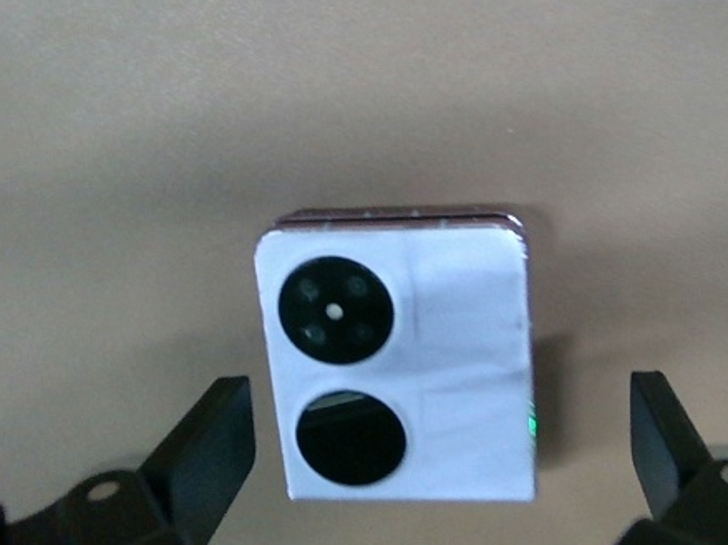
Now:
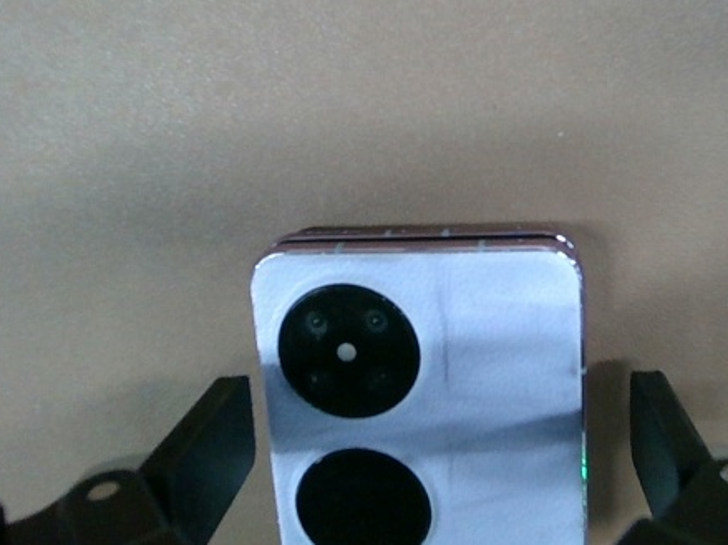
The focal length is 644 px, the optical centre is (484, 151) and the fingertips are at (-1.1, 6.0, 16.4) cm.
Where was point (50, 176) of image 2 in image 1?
[81, 168]
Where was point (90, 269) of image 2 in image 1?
[118, 245]
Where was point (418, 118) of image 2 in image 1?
[401, 106]
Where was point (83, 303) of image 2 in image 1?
[113, 274]
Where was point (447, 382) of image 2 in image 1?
[417, 335]
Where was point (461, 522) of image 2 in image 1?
[431, 449]
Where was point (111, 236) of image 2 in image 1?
[136, 217]
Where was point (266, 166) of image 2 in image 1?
[267, 156]
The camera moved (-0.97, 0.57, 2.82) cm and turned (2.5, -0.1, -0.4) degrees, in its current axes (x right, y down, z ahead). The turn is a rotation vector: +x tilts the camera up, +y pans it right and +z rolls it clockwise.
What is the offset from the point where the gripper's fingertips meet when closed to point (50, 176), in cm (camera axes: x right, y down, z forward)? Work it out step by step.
In image 1: (81, 168)
Lens distortion: small
With the camera's turn undone = (81, 168) rotated by (-2.5, 0.1, 0.4) degrees = (82, 193)
Parallax in x = 82 - 50 = 32 px
Pixels from centre = 82 - 484 = -402 px
Depth = (focal length * move right - pixels from centre * move ahead) / parallax = (644 * (-0.97) - (-402) * 2.82) / 32 = (-624.68 - (-1133.64)) / 32 = 508.96 / 32 = 15.9 cm
Right of the camera ≈ -10.9 cm
Down from the camera ≈ 0.6 cm
From the fingertips = (right, down, depth) - fingertips = (-10.9, 0.6, 15.9) - (-1.1, 6.0, 16.4) = (-9.8, -5.4, -0.5) cm
Between the fingers? no
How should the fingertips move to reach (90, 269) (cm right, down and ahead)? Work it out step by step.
In image 1: (118, 245)
Lens distortion: small
With the camera's turn undone = (118, 245) rotated by (-2.5, 0.1, 0.4) degrees = (116, 271)
Parallax in x = 116 - 90 = 26 px
Pixels from centre = 116 - 484 = -368 px
Depth = (focal length * move right - pixels from centre * move ahead) / parallax = (644 * (-0.97) - (-368) * 2.82) / 26 = (-624.68 - (-1037.76)) / 26 = 413.08 / 26 = 15.9 cm
Right of the camera = (x - centre x) * depth / focal length = (90 - 484) * 15.9 / 644 = -9.7 cm
Down from the camera = (y - centre y) * depth / focal length = (269 - 151) * 15.9 / 644 = 2.9 cm
From the fingertips = (right, down, depth) - fingertips = (-9.7, 2.9, 15.9) - (-1.1, 6.0, 16.4) = (-8.6, -3.1, -0.5) cm
Between the fingers? no
